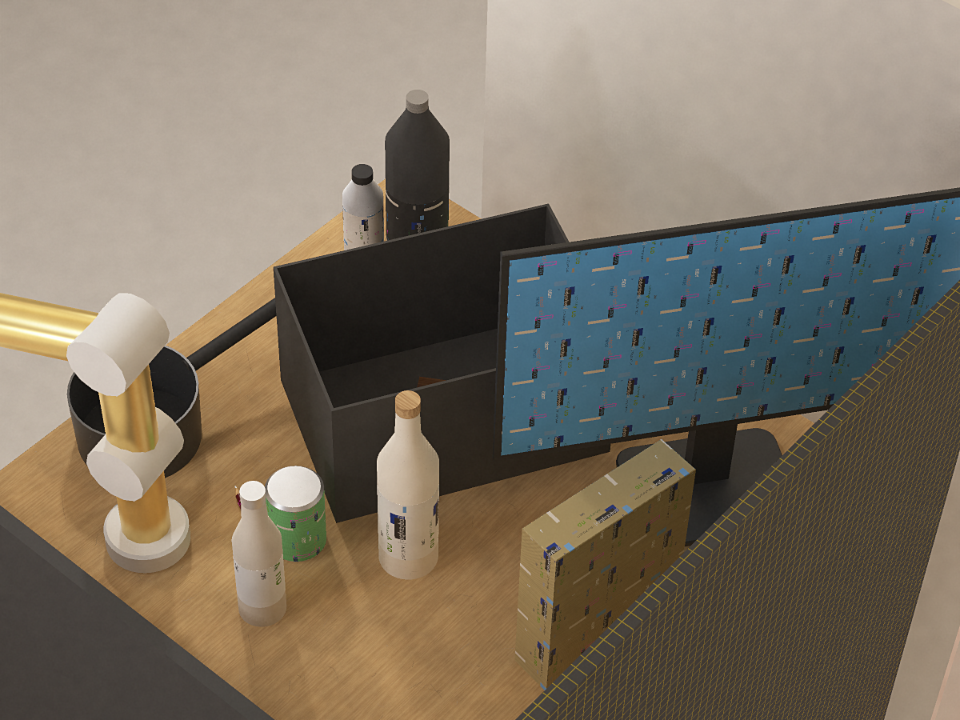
I'd like the distance from the camera to the bottle seen at (362, 210). [m] Reply in plain English. Answer: In camera coordinates, the bottle seen at (362, 210) has a depth of 3.12 m.
Estimate how far from the lens point (614, 599) is. [m] Reply in plain English. Answer: The camera sees point (614, 599) at a depth of 2.67 m.
Is the box seen at (598, 558) at less than 1 m from the camera? Answer yes or no. Answer: no
Out of point (661, 54) and point (86, 175), which one is the farther away? Reply in plain English. Answer: Of point (661, 54) and point (86, 175), the more distant from the viewpoint is point (86, 175).
Checking: how far is the can seen at (298, 511) from my camera right now? [m] Reply in plain English. Answer: The distance from the camera to the can seen at (298, 511) is 2.75 m.
